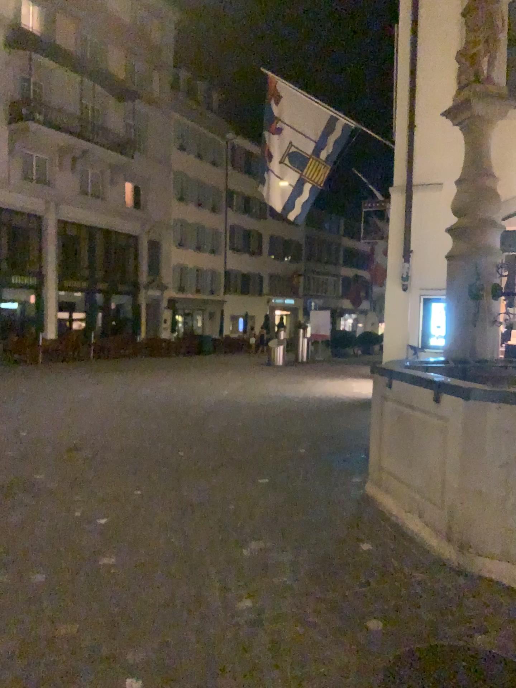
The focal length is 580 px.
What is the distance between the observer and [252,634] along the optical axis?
9.48 ft

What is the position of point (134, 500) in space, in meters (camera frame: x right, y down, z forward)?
(-0.98, 1.31, 4.62)

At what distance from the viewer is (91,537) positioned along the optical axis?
399 cm

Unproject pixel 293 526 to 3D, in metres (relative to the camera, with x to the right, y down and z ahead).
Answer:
(0.26, 1.36, 4.14)

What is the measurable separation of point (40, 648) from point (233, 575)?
1.17 metres

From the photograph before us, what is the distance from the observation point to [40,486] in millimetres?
4789

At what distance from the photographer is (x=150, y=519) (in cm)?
430

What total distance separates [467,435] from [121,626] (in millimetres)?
2224

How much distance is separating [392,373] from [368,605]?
190 cm

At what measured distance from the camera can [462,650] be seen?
270 cm

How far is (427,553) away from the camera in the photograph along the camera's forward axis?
369 cm

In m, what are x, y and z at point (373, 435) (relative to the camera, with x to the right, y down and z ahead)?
(0.97, 0.83, 4.82)

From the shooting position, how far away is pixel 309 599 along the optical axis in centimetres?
319

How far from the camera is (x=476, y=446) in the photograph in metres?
3.44

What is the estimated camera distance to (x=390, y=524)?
418cm
